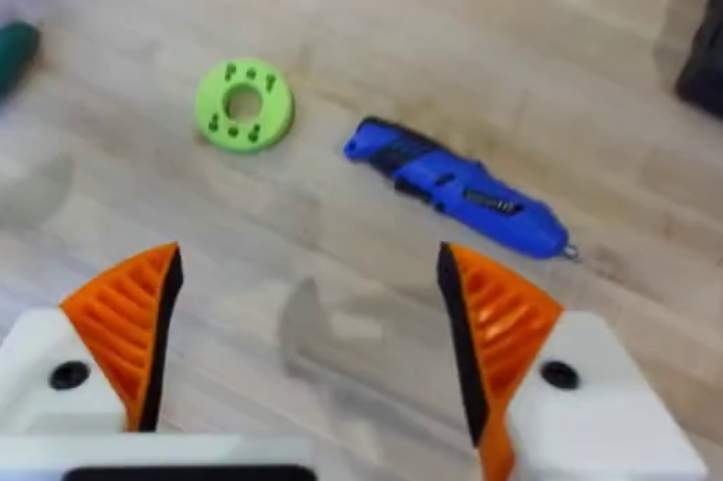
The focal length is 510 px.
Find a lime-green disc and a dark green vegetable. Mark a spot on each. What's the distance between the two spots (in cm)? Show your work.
Lime-green disc: pixel (242, 136), depth ≈ 45.9 cm
Dark green vegetable: pixel (7, 50), depth ≈ 47.2 cm
Offset across the image ≈ 23.5 cm
Depth offset = 47.2 - 45.9 = 1.3 cm
Distance = √(offset across the image² + depth offset²) = √(23.5² + 1.3²) = 23.5 cm
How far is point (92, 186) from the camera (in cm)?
48.3
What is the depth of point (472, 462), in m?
0.44
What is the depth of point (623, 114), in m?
0.47
